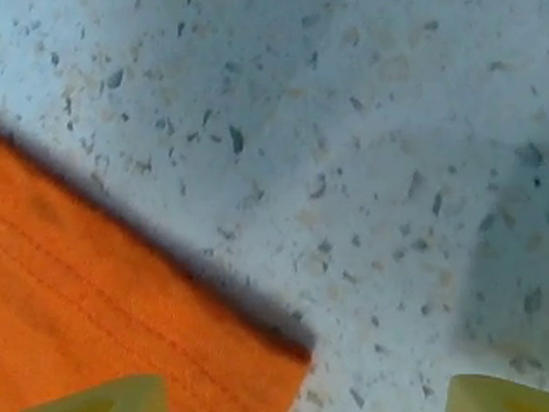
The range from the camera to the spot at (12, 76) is 0.130 metres.
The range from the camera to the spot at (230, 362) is 0.124 metres.
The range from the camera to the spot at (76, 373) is 0.144 metres.
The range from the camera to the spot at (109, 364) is 0.138 metres.
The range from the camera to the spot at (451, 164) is 0.096 metres.
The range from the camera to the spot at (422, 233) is 0.101 metres.
